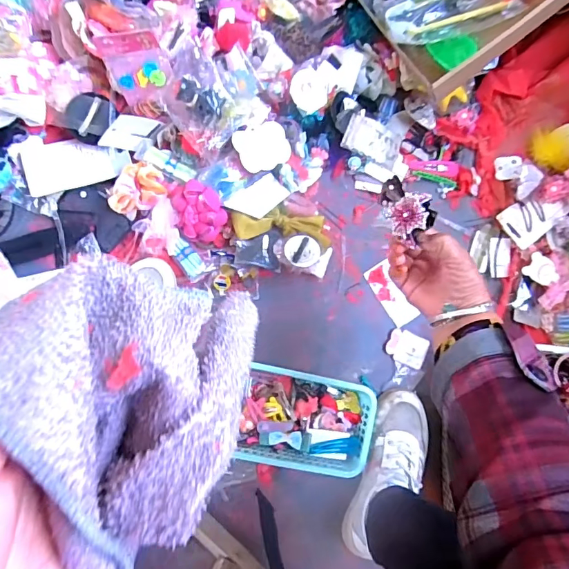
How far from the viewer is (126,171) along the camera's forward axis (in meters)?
0.607

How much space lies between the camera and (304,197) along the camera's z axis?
68.4 cm

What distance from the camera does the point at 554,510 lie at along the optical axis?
28.7 cm

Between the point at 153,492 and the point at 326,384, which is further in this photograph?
the point at 326,384

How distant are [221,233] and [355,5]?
39.2 centimetres

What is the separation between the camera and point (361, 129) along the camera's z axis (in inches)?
26.86

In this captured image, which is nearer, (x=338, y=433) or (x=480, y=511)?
(x=480, y=511)

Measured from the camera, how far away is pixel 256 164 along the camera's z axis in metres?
0.640

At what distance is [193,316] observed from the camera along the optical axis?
0.180 m

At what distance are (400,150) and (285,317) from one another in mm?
324

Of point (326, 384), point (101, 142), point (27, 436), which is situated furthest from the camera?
point (326, 384)

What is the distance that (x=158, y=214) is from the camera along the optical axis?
0.618 metres

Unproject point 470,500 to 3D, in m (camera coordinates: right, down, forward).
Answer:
(0.138, 0.161, 0.335)

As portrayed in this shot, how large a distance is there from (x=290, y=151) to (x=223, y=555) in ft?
1.908

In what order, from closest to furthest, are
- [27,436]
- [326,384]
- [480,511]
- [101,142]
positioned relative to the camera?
[27,436] < [480,511] < [101,142] < [326,384]

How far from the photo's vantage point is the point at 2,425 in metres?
0.129

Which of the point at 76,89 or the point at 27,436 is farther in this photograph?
the point at 76,89

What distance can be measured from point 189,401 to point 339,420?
54.7cm

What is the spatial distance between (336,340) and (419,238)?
0.914 feet

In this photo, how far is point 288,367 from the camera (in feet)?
2.253

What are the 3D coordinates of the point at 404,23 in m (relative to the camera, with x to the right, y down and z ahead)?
(0.170, -0.370, 0.638)

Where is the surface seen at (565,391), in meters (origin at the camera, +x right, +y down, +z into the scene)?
(0.388, 0.148, 0.621)

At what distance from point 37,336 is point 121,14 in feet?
1.944
